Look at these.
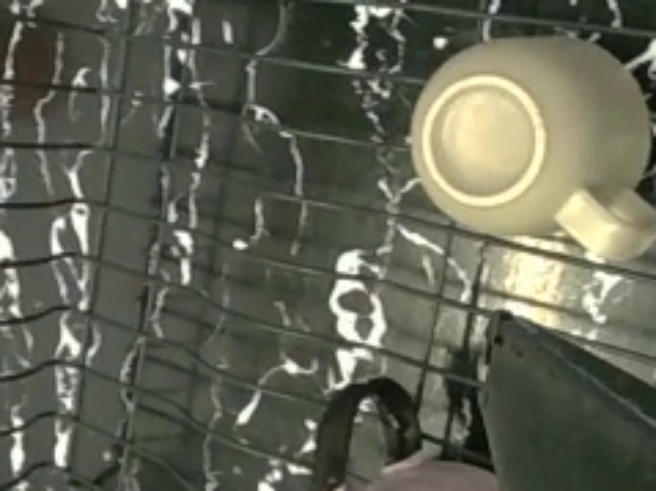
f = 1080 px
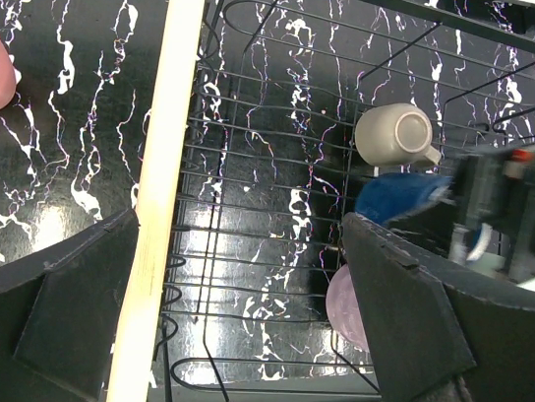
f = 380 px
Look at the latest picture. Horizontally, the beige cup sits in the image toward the right.
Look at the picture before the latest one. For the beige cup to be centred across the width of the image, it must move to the left.
